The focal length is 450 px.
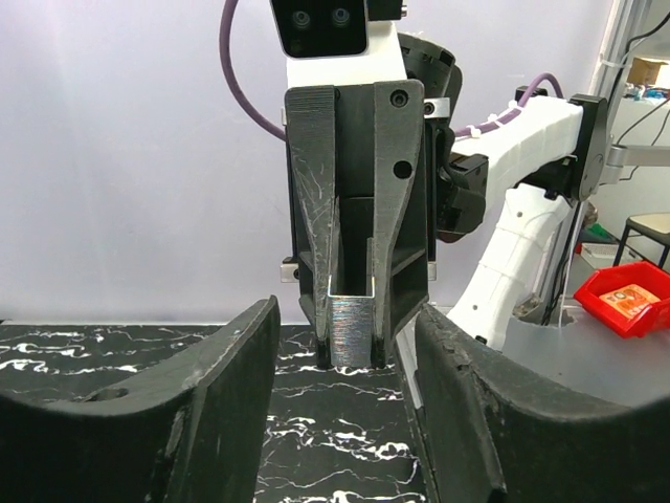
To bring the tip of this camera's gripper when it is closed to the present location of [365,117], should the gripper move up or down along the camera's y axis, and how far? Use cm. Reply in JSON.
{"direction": "up", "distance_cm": 8.0}

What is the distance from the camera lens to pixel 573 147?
478 mm

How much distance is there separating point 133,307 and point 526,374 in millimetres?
841

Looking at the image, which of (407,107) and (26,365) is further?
(26,365)

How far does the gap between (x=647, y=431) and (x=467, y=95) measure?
0.73 meters

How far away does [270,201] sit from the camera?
0.75 m

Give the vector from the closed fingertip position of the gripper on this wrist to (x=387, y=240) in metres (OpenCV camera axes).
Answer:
(0.017, -0.023, 0.020)

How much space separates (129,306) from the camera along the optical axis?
0.82 meters

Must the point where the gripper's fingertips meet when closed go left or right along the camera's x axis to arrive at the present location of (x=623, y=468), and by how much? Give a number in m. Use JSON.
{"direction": "right", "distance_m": 0.022}

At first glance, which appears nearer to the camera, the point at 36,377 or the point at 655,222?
the point at 36,377

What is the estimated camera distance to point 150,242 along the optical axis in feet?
2.53

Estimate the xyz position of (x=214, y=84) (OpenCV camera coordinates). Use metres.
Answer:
(-0.177, -0.246, 0.672)

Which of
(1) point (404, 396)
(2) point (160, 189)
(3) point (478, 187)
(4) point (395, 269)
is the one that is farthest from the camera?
(2) point (160, 189)

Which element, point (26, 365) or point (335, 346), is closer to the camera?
point (335, 346)

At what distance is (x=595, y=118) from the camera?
1.481 feet

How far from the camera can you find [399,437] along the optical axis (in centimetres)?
57.9

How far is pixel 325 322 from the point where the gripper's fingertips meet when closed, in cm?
0.9

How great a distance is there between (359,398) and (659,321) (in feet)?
1.94

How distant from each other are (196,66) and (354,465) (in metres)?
0.58

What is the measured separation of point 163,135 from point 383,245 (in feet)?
2.05

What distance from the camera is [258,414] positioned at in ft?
0.38

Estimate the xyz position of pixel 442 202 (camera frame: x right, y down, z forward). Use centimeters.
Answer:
(7.6, -3.4, 31.7)

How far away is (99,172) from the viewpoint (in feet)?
2.35

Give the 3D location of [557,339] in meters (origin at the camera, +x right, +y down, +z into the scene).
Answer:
(0.396, 0.155, 0.787)

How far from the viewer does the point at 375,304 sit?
15.3cm

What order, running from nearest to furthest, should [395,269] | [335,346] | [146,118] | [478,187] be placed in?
[335,346] → [395,269] → [478,187] → [146,118]

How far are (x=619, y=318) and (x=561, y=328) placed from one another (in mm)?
99
